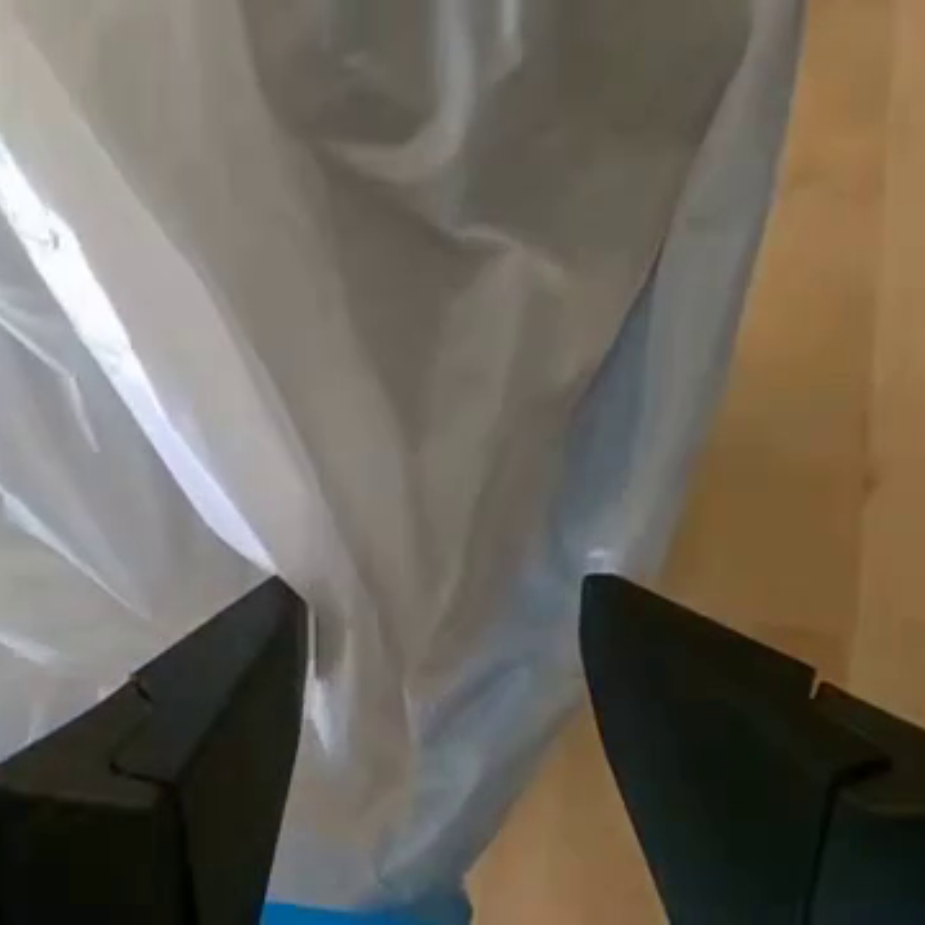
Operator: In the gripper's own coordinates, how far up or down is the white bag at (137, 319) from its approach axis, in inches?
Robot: Move the gripper 1.4 in up.
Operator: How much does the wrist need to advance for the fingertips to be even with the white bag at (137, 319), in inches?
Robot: The white bag at (137, 319) is 0.6 in ahead.
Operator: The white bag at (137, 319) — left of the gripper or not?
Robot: Yes.
